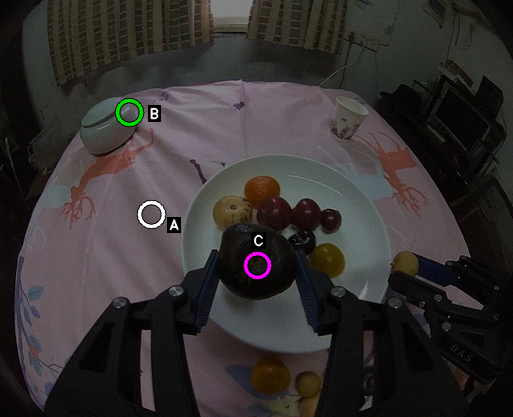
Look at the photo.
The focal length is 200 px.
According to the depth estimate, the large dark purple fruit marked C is ten centimetres from the camera.
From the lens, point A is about twenty-four centimetres away.
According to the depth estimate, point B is thirty-one centimetres from the camera.
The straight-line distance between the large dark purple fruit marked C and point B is forty centimetres.
